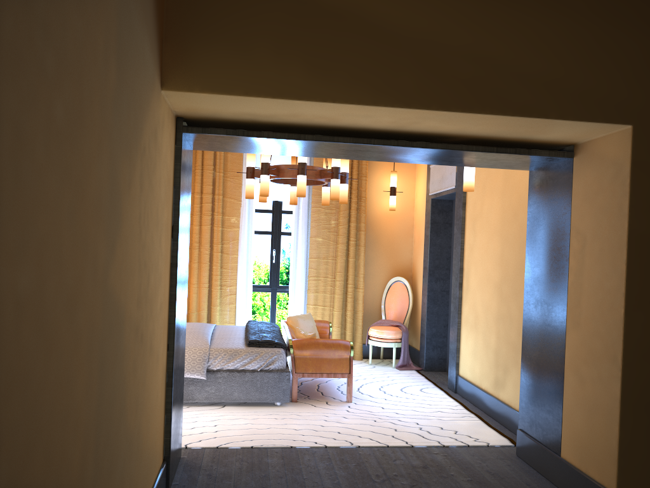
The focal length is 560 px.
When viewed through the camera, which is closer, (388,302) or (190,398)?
(190,398)

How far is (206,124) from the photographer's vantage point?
11.3ft

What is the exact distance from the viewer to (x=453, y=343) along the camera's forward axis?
19.9 ft

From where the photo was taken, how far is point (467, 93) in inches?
115

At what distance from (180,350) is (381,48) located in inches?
85.6

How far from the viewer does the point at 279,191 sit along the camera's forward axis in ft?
25.6

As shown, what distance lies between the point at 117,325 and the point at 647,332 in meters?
2.73

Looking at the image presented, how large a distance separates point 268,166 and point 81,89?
3.85m

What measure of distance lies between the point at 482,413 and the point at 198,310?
3.80m

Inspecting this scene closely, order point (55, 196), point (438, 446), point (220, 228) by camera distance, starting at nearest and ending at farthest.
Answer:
point (55, 196)
point (438, 446)
point (220, 228)

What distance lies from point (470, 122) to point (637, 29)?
1.01 m

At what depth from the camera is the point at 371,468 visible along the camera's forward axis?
3.80m

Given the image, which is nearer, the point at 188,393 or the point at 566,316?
the point at 566,316

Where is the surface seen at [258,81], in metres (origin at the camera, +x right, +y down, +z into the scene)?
(-0.33, -0.86, 2.78)

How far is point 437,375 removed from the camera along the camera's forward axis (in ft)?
22.5

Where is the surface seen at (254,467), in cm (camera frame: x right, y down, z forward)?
(-47, 141, 374)

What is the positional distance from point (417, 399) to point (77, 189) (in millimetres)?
4696

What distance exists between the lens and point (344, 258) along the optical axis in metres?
7.50

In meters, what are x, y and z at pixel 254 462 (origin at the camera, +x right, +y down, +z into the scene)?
(-0.48, 1.41, 3.82)

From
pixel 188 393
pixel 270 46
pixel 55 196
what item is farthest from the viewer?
pixel 188 393

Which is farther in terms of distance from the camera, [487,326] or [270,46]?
[487,326]

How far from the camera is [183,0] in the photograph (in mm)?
2731

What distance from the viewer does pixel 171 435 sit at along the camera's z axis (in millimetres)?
3293
